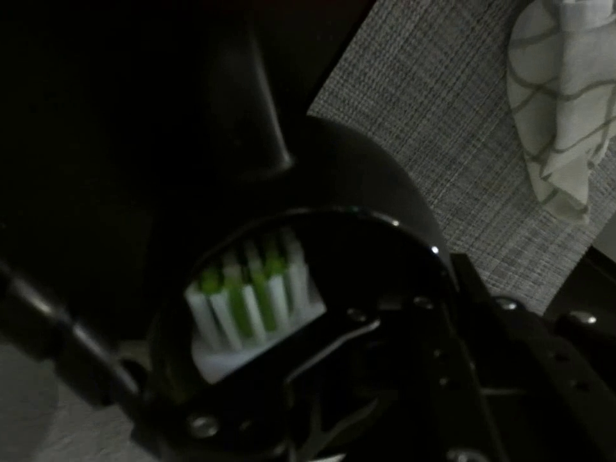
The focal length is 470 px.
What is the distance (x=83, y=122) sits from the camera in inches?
6.99

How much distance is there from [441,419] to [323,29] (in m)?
0.163

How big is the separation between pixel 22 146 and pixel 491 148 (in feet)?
0.767

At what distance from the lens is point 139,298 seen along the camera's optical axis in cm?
23.5

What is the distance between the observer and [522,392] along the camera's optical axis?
93 mm

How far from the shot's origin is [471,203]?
11.70 inches

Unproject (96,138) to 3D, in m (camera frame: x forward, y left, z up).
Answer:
(0.182, 0.078, 0.034)

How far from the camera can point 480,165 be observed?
28.0 centimetres

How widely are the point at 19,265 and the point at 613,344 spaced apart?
0.210m

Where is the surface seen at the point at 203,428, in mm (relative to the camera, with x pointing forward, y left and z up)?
(84, 18, -35)

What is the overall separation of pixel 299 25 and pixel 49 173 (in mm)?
110

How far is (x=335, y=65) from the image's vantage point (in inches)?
8.02

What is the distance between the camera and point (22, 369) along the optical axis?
0.739 feet

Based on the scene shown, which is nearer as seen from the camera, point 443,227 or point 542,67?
point 542,67

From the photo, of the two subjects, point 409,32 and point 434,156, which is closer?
point 409,32

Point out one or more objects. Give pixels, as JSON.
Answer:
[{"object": "cup", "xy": [378, 173]}]

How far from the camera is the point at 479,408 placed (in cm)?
7.7

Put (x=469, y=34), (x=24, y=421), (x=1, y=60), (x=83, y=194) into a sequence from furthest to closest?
(x=24, y=421), (x=469, y=34), (x=83, y=194), (x=1, y=60)
